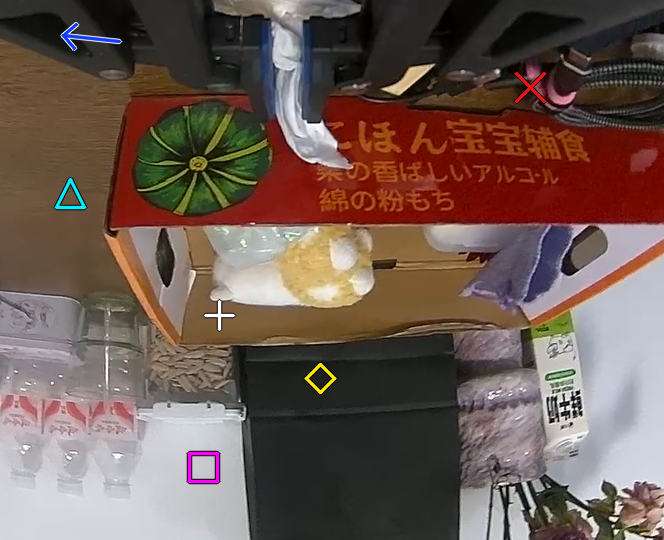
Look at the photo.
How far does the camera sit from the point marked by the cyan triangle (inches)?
approx. 11.5 inches

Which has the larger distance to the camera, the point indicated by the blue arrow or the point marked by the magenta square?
the point marked by the magenta square

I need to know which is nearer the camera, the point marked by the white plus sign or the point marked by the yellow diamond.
the point marked by the white plus sign

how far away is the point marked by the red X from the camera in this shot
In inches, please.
approx. 9.0 inches

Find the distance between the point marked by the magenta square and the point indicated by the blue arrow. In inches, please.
approx. 24.2 inches

